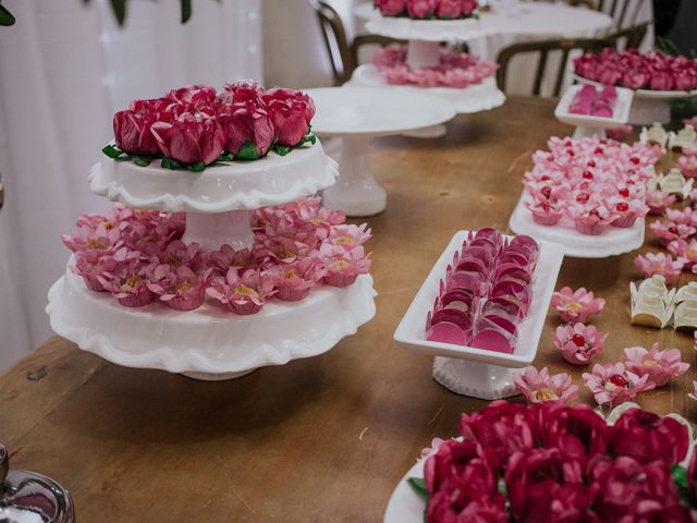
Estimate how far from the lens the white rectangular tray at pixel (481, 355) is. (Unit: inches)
About 43.9 inches.
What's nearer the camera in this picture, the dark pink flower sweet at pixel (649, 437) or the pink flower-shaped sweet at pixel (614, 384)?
The dark pink flower sweet.
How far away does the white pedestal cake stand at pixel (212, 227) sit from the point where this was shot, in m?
About 1.209 metres.
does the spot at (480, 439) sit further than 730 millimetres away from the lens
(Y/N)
Y.
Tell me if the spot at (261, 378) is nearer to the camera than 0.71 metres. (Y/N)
N.
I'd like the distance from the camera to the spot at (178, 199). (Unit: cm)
About 110.7 centimetres.
